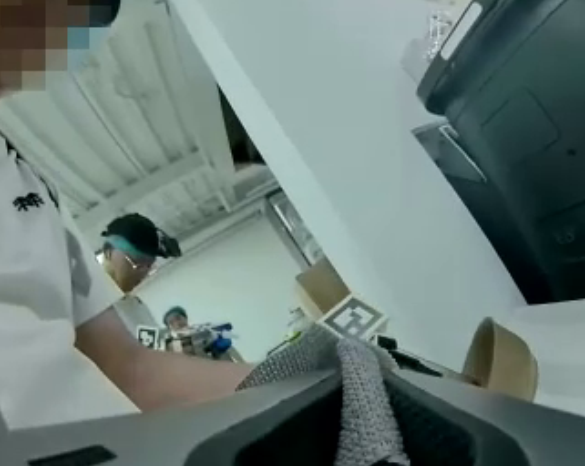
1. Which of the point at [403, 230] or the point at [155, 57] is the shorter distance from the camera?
The point at [403, 230].
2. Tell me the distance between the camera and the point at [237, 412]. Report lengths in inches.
2.9 inches.
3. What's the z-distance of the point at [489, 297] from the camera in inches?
16.4 inches.
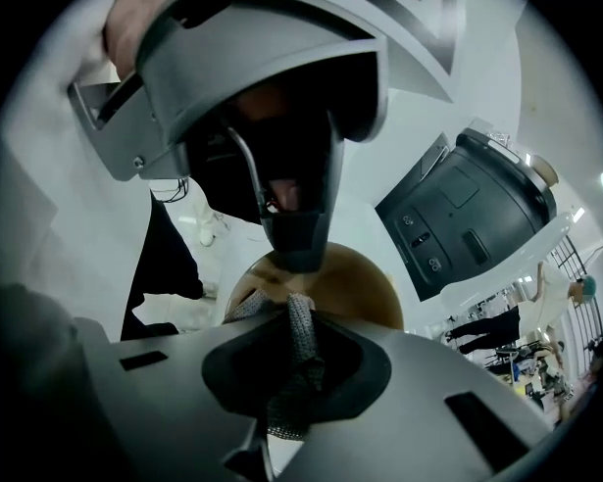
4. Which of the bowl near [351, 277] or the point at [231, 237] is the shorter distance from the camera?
The bowl near [351, 277].
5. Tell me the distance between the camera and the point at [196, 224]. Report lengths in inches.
40.1 inches.
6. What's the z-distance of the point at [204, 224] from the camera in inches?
39.5 inches.
